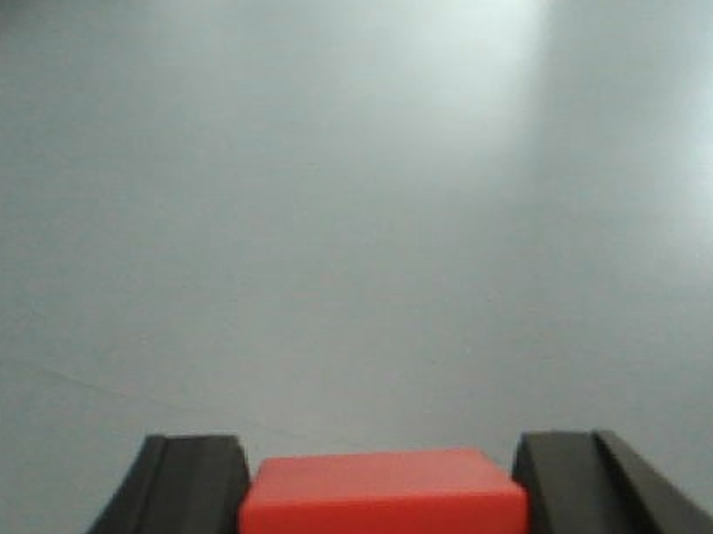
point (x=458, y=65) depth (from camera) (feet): 6.6
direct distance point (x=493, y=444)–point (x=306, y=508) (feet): 4.0
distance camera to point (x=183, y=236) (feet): 5.2
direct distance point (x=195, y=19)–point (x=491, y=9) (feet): 2.5
